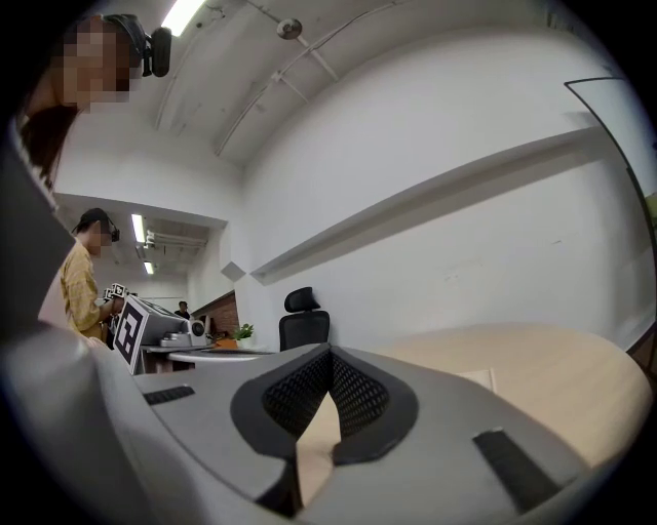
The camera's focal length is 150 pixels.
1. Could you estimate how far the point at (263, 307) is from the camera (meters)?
1.518
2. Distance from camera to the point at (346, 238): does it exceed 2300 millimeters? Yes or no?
no
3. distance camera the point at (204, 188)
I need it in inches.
54.2
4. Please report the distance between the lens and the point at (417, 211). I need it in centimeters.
78.1
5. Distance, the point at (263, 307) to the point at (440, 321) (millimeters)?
1535
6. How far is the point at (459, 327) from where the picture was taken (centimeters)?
62.3
